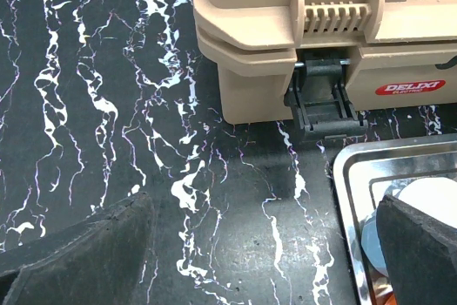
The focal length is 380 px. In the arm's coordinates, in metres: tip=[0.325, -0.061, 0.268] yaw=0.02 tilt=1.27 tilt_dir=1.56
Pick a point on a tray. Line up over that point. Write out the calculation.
Tray: pixel (375, 166)
Where the gripper would land: (238, 267)
Error right in the picture: about 0.154 m
Error up in the picture: about 0.113 m
Picture right, in the arm's axes = (cos(yaw), sin(yaw)) = (cos(0.02), sin(0.02)) = (1.000, 0.020)
Picture up, in the arm's axes = (-sin(yaw), cos(yaw)) = (-0.020, 1.000)
Move = error right * picture right + error up * picture up = 0.154 * (1.000, 0.020) + 0.113 * (-0.020, 1.000) = (0.152, 0.116) m
Target = tip + move = (0.325, -0.061) + (0.152, 0.116) = (0.477, 0.055) m
Distance to move = sqrt(0.152^2 + 0.116^2) = 0.191 m
Lined up already (within 0.02 m)? 0.191 >= 0.02, so no
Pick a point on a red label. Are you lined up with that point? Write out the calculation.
Red label: pixel (416, 86)
Where the gripper would land: (238, 267)
Error right in the picture: about 0.180 m
Error up in the picture: about 0.178 m
Picture right, in the arm's axes = (cos(yaw), sin(yaw)) = (cos(0.02), sin(0.02)) = (1.000, 0.020)
Picture up, in the arm's axes = (-sin(yaw), cos(yaw)) = (-0.020, 1.000)
Move = error right * picture right + error up * picture up = 0.180 * (1.000, 0.020) + 0.178 * (-0.020, 1.000) = (0.176, 0.182) m
Target = tip + move = (0.325, -0.061) + (0.176, 0.182) = (0.501, 0.121) m
Distance to move = sqrt(0.176^2 + 0.182^2) = 0.253 m
Lined up (within 0.02 m)? 0.253 >= 0.02, so no
